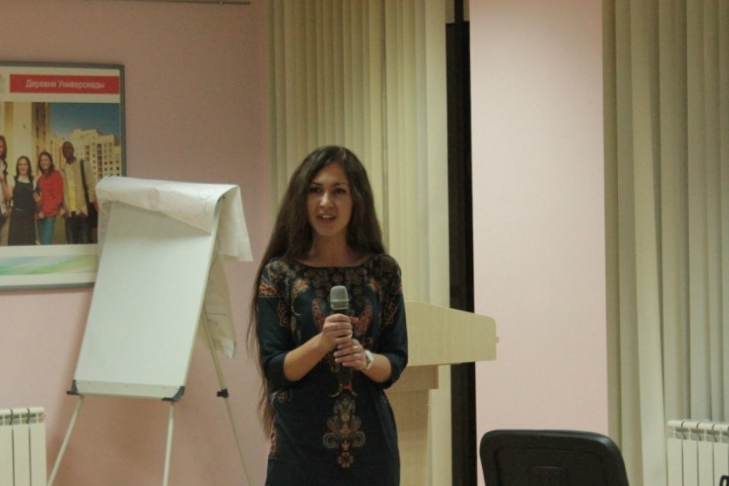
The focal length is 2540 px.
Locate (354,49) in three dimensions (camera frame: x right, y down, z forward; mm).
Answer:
(-47, -950, 12475)

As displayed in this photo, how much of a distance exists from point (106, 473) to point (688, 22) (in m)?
3.82

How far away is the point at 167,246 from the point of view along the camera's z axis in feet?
38.2

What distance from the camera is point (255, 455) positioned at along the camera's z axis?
1313 cm

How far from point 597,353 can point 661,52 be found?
130 cm

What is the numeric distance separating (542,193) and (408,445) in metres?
3.26

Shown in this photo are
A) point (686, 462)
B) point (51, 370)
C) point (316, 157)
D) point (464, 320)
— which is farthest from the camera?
point (51, 370)

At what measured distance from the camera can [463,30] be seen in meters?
12.2

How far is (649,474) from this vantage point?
34.7 feet

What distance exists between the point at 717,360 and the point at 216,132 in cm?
357

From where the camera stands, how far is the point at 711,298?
405 inches

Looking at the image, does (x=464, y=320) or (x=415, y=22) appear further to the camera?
(x=415, y=22)

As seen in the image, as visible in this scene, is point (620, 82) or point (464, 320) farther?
point (620, 82)

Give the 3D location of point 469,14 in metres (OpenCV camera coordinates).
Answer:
(0.48, -1.05, 11.71)

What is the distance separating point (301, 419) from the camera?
6.32m

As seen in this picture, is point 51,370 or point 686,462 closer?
point 686,462

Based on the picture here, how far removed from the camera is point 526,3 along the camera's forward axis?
11094mm

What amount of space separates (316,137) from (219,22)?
780 millimetres

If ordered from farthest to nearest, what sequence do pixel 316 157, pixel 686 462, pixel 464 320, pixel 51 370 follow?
1. pixel 51 370
2. pixel 686 462
3. pixel 464 320
4. pixel 316 157

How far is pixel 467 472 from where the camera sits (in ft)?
40.2

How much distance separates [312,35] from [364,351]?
6.76 metres

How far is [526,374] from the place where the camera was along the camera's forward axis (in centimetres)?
1114

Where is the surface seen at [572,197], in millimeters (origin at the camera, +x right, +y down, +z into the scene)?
(888, -194, 10878)
